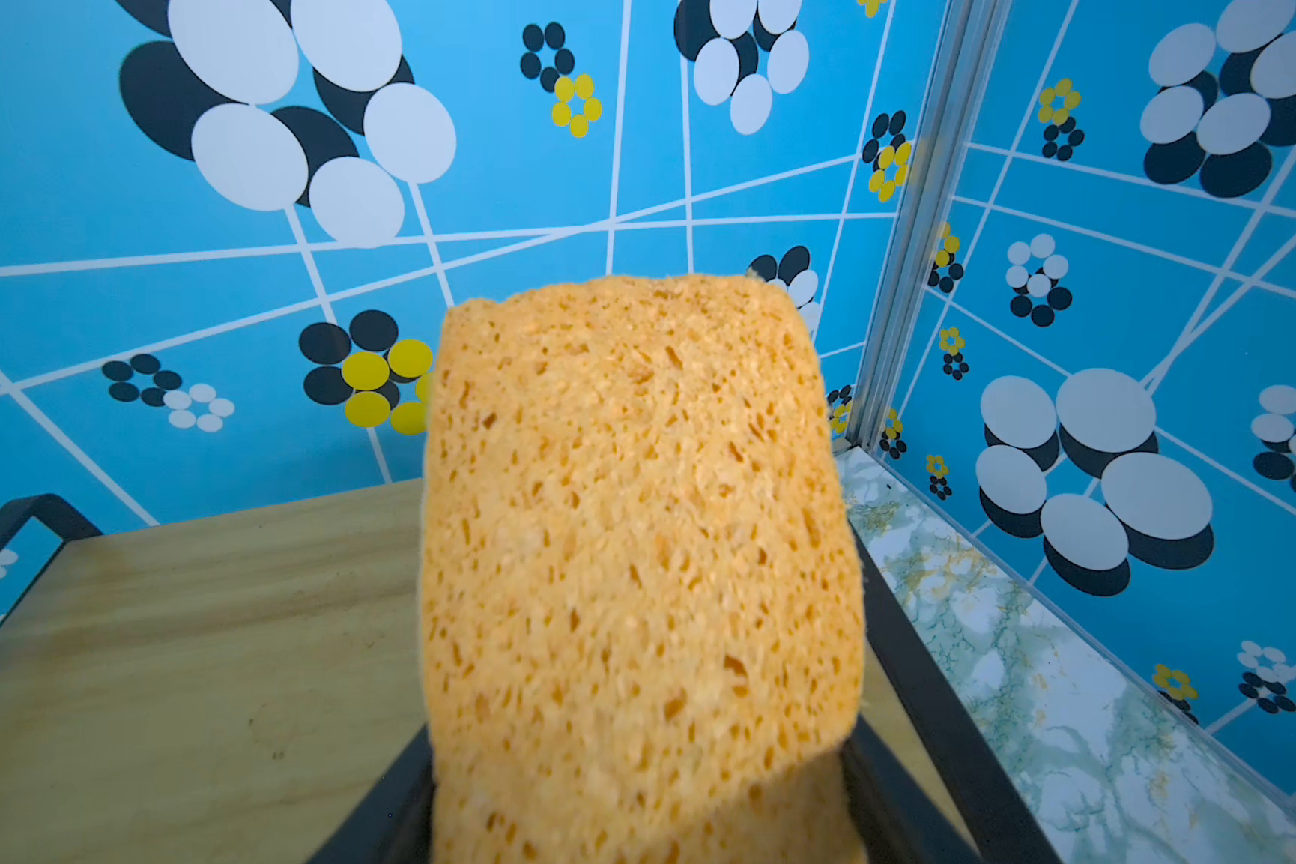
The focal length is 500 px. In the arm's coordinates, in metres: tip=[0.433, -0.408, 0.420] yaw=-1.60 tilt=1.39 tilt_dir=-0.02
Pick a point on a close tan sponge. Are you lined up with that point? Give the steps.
Close tan sponge: at (634, 545)
Where the gripper would land, going straight down: (641, 709)
Offset right in the picture ≈ 0.001 m
Offset up in the picture ≈ 0.002 m
Picture right, in the arm's axes = (cos(yaw), sin(yaw)) = (cos(-1.60), sin(-1.60)) = (-0.029, -1.000)
Picture up, in the arm's axes = (-sin(yaw), cos(yaw)) = (1.000, -0.029)
Move = offset right × picture right + offset up × picture up = 0.001 × (-0.029, -1.000) + 0.002 × (1.000, -0.029) = (0.002, -0.001) m
Target = tip + move = (0.433, -0.408) + (0.002, -0.001) = (0.435, -0.409) m
Distance to move = √(0.002² + (-0.001)²) = 0.002 m
Lined up (within 0.02 m)? 0.002 < 0.02, so yes
